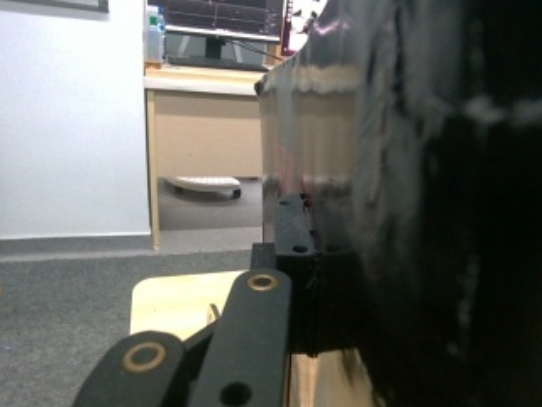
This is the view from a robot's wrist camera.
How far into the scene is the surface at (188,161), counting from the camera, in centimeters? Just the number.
152.0
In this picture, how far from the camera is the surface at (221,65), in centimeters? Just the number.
160.9
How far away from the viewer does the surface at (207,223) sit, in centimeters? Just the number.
184.0
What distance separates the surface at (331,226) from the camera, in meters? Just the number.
0.083
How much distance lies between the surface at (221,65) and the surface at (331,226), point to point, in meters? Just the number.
1.660
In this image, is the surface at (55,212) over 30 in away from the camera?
Yes
